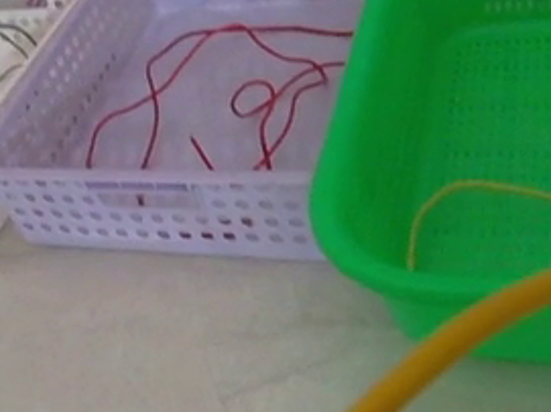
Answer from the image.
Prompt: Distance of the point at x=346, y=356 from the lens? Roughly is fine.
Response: Approximately 451 mm

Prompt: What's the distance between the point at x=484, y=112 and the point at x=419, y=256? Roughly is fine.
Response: Approximately 139 mm

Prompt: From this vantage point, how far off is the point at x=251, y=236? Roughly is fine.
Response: Approximately 495 mm

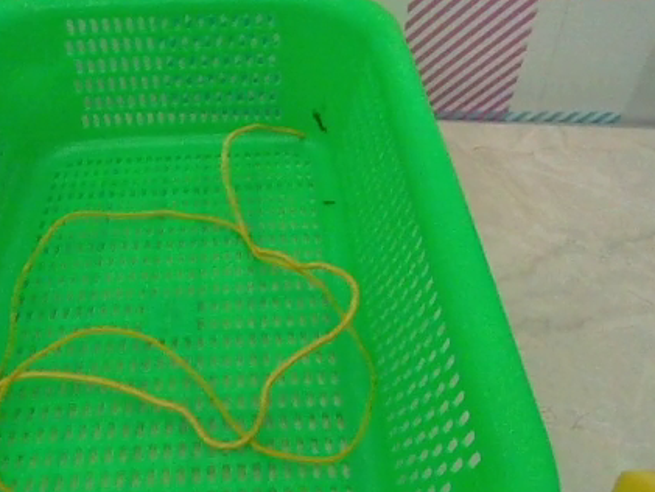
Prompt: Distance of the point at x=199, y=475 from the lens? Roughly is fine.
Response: Approximately 260 mm

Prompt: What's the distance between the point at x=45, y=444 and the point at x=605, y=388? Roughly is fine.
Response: Approximately 269 mm

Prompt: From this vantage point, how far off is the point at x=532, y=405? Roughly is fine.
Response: Approximately 190 mm

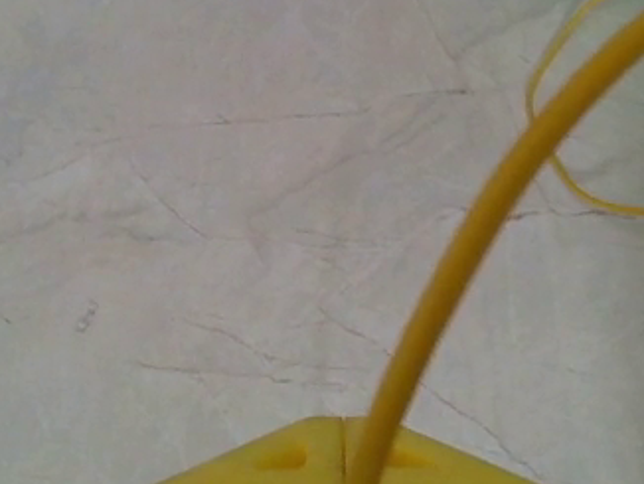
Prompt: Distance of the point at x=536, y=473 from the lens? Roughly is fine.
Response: Approximately 203 mm

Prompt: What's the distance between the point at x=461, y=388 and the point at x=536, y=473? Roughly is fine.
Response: Approximately 30 mm

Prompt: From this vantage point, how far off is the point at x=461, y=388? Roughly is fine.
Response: Approximately 221 mm

